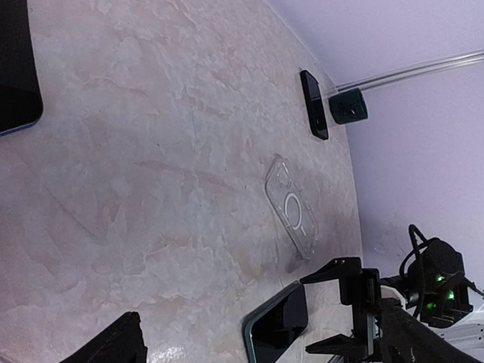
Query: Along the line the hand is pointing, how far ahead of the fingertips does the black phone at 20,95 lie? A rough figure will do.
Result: 0.08 meters.
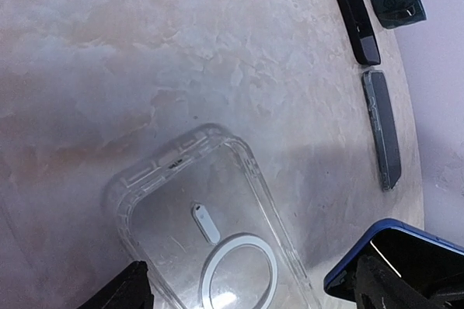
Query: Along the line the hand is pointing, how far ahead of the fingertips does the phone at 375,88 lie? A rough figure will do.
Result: 0.23 meters.
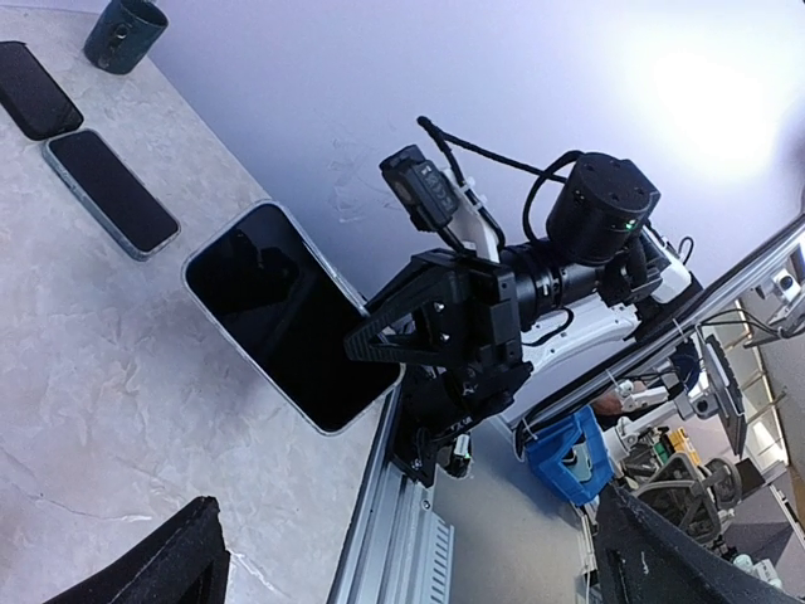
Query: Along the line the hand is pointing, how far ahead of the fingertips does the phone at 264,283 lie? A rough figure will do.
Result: 0.17 meters.
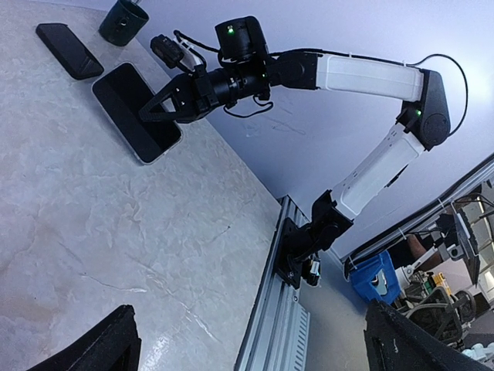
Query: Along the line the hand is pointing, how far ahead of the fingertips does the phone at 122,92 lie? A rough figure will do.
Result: 0.30 meters.
